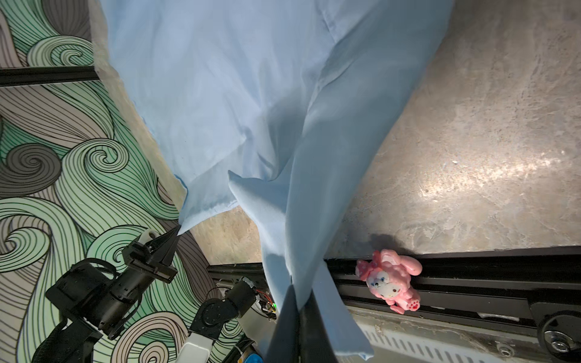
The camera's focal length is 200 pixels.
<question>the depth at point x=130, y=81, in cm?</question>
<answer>52 centimetres</answer>
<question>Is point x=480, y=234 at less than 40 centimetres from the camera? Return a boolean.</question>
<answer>true</answer>
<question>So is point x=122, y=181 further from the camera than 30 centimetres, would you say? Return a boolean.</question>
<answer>true</answer>
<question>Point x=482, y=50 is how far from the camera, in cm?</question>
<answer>14 centimetres</answer>
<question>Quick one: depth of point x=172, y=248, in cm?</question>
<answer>45 centimetres</answer>
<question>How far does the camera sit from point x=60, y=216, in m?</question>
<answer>0.57 metres</answer>
